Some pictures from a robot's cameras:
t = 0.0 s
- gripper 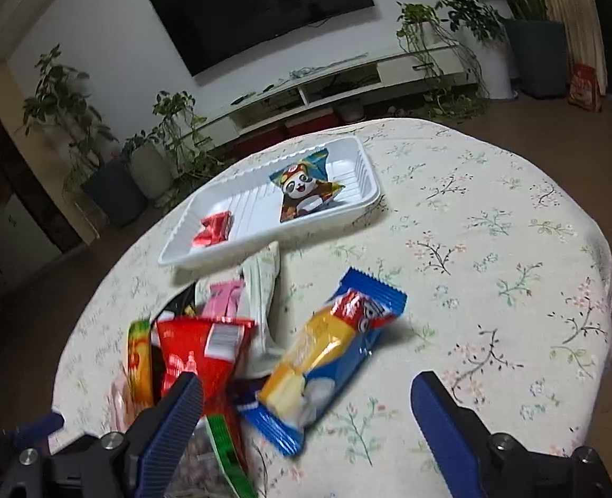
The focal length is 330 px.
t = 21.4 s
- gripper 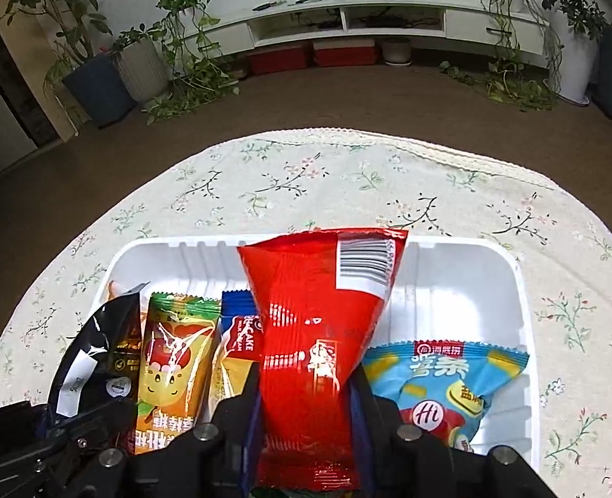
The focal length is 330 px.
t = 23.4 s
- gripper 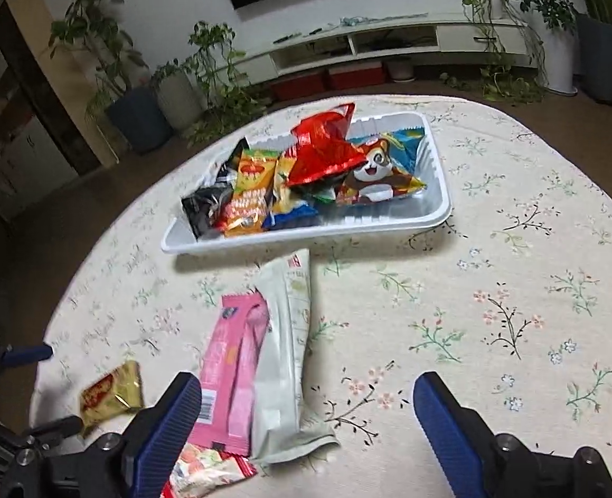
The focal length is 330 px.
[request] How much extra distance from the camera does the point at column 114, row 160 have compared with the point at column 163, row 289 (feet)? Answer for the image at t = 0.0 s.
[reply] Around 5.7 ft
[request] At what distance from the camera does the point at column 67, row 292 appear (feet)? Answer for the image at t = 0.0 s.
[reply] Around 6.7 ft
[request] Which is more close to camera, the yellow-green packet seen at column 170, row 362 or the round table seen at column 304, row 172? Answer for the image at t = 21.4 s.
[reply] The yellow-green packet
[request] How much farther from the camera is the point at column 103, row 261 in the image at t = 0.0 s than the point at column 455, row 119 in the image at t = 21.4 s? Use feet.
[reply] 3.1 ft
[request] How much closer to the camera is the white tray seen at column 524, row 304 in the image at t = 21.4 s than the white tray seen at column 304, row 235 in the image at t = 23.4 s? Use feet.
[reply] 0.4 ft
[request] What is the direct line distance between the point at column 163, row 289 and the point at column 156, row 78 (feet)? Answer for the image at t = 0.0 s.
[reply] Around 7.6 ft
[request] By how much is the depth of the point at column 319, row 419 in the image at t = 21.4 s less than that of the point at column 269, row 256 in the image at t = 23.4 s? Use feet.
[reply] 0.6 ft
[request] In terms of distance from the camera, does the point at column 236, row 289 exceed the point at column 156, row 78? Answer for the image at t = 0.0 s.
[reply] Nope
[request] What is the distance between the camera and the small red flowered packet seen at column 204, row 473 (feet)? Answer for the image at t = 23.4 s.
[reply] Around 0.5 ft
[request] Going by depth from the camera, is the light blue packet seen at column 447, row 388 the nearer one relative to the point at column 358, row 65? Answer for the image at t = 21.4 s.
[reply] Yep
